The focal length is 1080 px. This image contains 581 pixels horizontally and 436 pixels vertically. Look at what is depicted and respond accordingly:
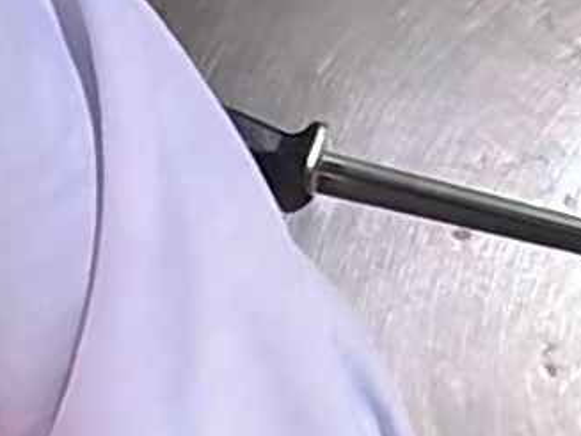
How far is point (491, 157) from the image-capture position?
2.007 ft

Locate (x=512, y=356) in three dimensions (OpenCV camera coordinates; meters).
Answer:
(0.116, 0.072, 0.566)

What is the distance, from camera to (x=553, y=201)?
1.947 ft

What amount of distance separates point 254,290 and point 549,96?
0.394 m

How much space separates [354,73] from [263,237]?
0.381 metres

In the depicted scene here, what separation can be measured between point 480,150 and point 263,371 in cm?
37.8

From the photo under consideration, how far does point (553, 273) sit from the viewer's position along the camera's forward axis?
0.579 metres

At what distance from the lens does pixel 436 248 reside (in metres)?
0.593

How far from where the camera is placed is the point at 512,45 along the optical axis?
2.080 feet

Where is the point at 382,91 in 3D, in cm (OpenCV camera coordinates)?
(5.5, -7.5, 63.7)

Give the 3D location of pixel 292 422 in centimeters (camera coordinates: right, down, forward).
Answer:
(0.1, 4.7, 26.1)

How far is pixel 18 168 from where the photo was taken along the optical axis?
233mm

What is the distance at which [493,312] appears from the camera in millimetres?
575

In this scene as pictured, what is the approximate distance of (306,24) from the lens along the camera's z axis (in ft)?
2.162

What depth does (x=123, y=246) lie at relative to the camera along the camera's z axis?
0.237 meters
